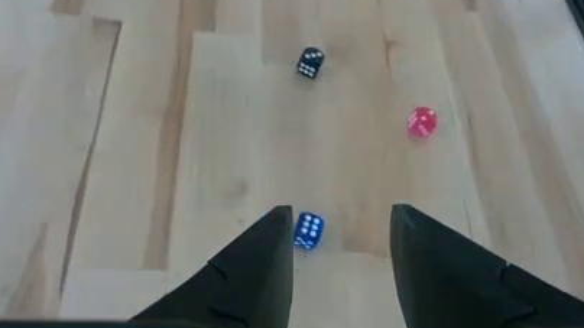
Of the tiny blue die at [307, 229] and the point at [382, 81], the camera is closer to the tiny blue die at [307, 229].
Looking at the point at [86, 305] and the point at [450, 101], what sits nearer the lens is the point at [86, 305].
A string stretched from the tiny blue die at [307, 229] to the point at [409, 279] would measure 0.14 m.
